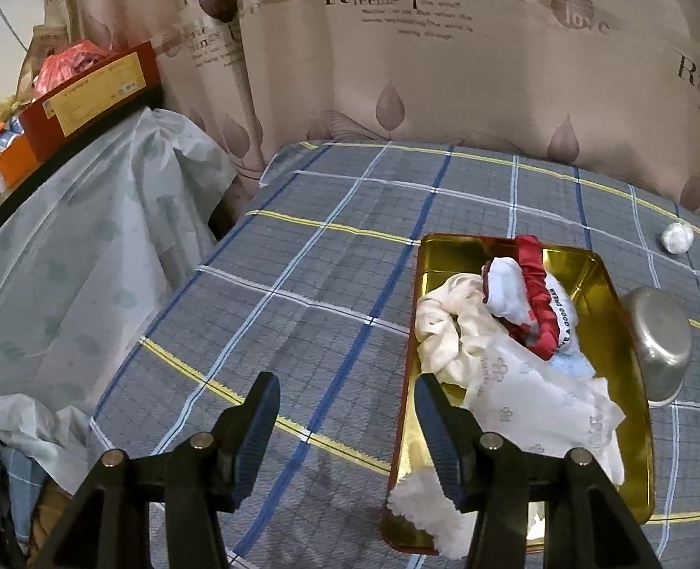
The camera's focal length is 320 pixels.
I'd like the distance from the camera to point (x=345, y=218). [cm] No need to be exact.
About 37 cm.
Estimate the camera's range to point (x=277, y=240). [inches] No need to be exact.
About 14 in.
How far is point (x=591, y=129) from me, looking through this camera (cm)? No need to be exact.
About 32 cm.
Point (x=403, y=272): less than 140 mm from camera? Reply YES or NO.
NO.
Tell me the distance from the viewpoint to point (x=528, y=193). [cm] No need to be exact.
About 36 cm.
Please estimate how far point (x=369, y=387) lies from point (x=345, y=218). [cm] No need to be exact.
About 21 cm.
